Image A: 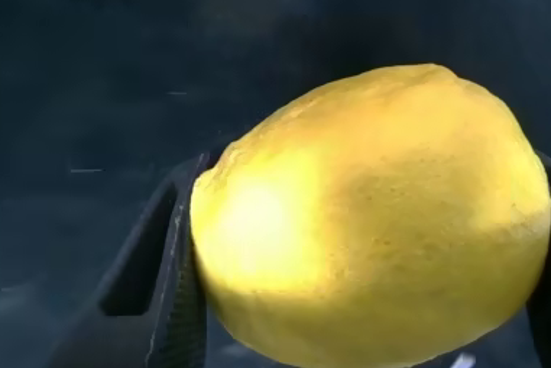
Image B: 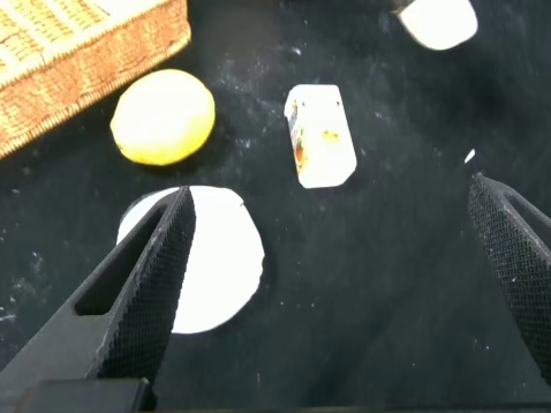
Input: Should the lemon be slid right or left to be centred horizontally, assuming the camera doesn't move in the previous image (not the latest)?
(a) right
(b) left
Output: (b)
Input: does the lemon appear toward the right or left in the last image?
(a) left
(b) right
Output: (a)
